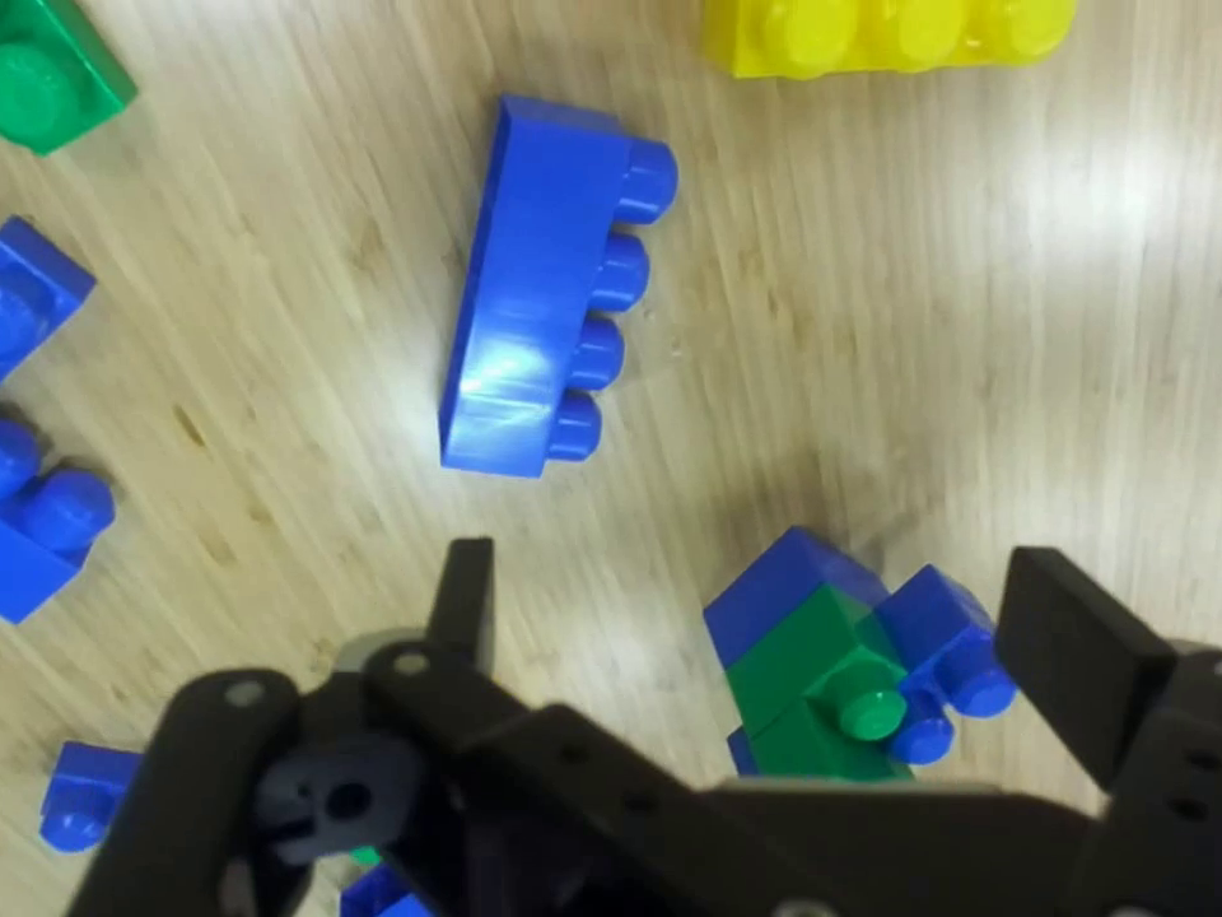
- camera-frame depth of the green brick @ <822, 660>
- approx. 376 millimetres
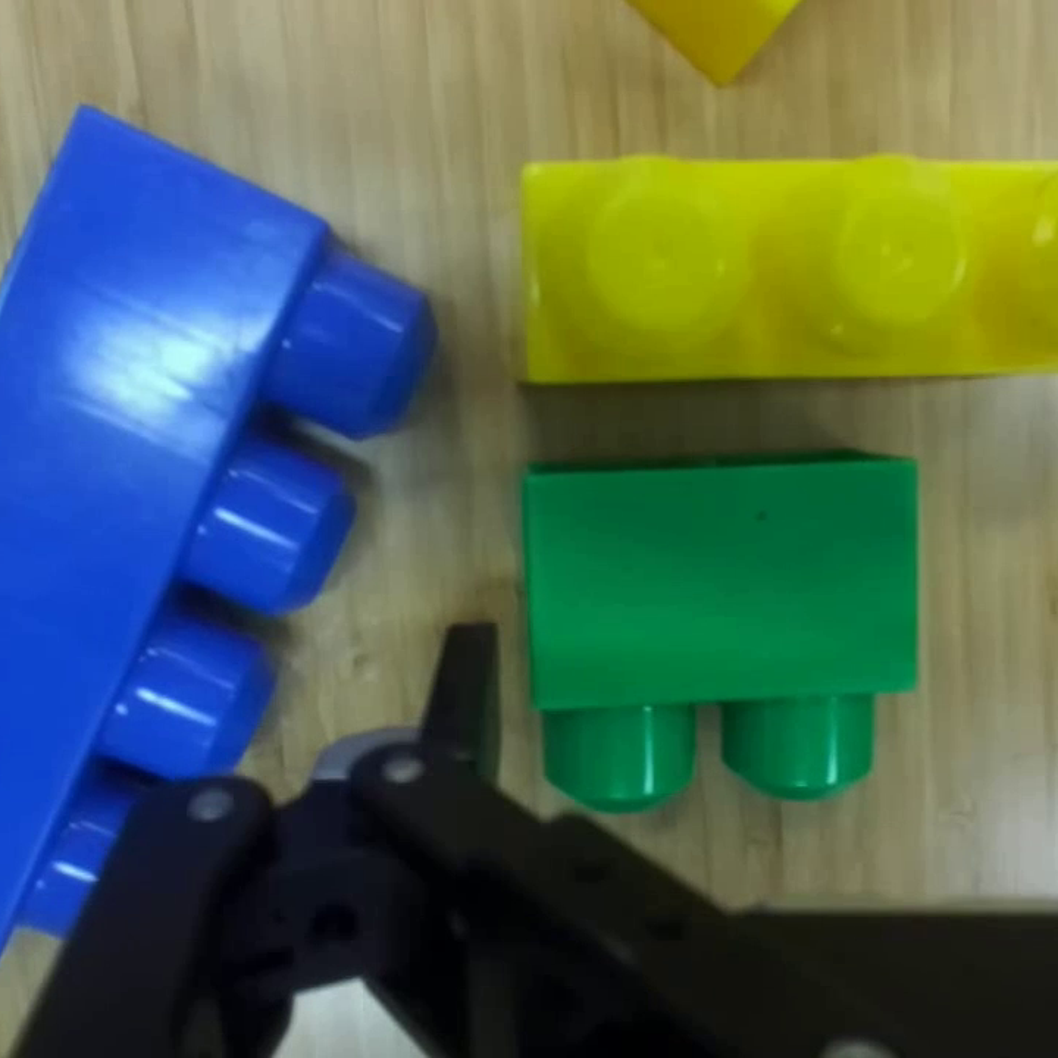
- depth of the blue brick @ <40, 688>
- approx. 162 millimetres
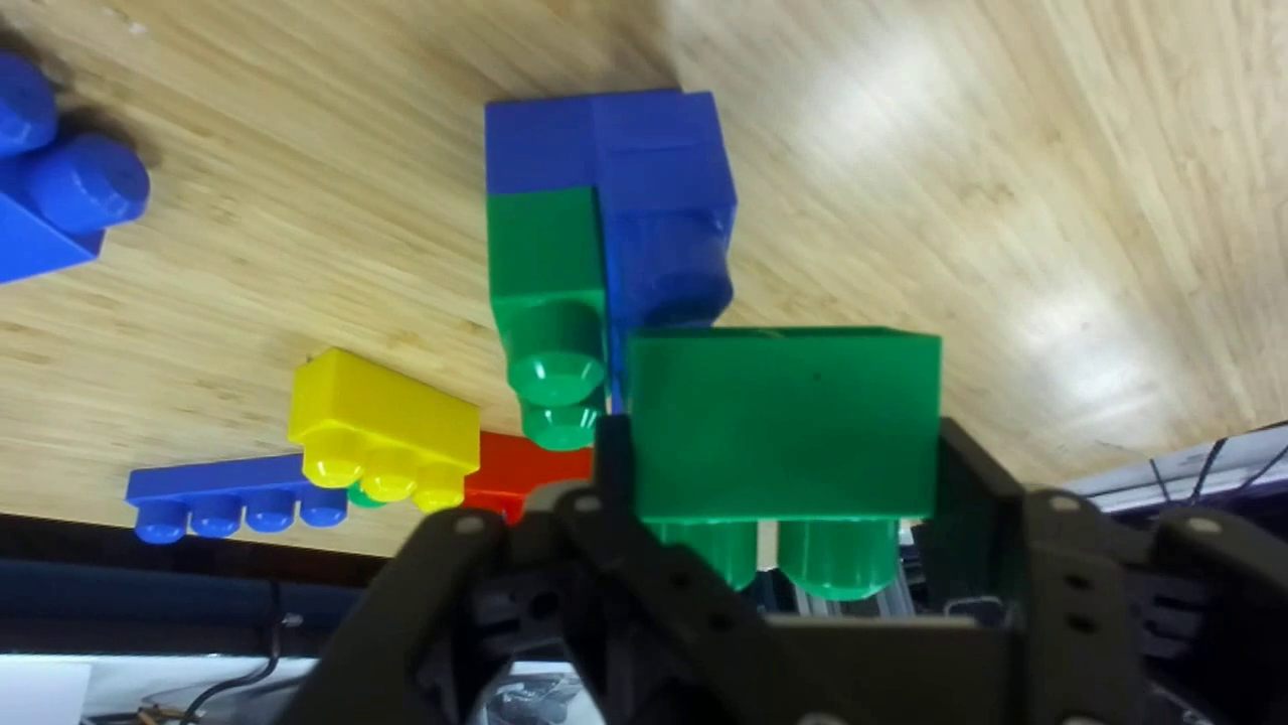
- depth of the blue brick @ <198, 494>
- approx. 437 millimetres
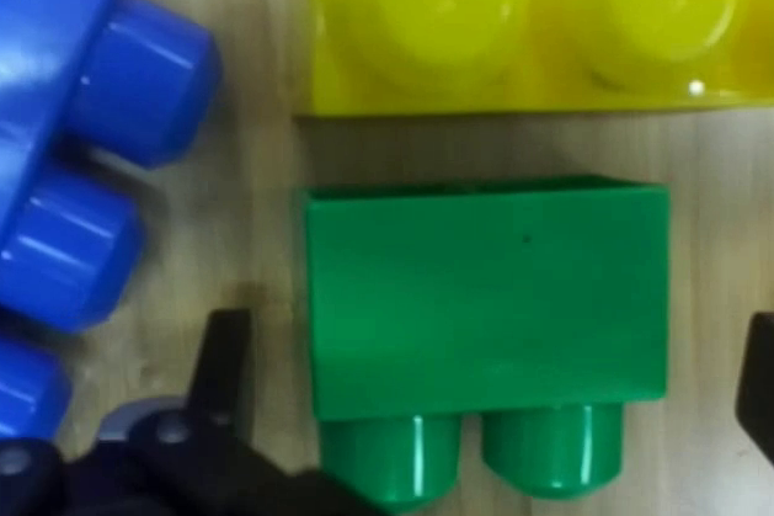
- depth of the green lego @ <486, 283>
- approx. 147 millimetres
